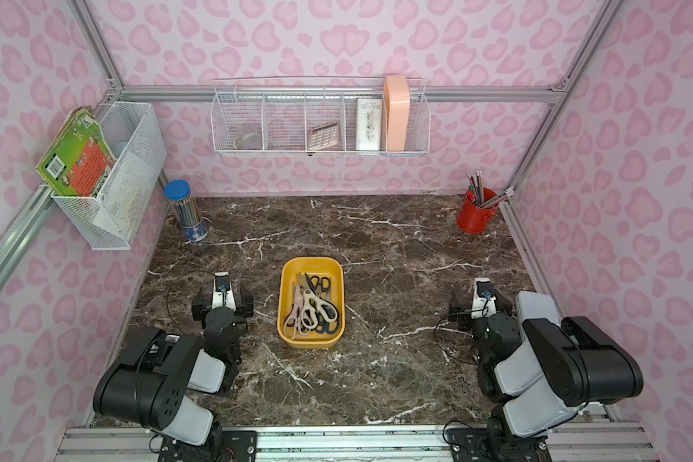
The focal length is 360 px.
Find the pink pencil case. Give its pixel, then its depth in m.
(397, 87), 0.836 m
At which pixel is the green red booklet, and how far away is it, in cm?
(77, 158), 73.0 cm
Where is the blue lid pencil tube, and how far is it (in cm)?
(195, 228), 108.1 cm
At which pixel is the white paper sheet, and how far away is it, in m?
(123, 204), 0.839 m
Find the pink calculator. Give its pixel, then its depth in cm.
(323, 136), 96.0 cm
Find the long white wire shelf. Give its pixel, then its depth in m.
(276, 117), 1.020 m
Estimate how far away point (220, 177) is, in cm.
121.9
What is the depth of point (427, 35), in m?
0.882
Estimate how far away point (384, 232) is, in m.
1.124
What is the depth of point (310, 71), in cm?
95.0
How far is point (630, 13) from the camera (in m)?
0.788
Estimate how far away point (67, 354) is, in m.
0.799
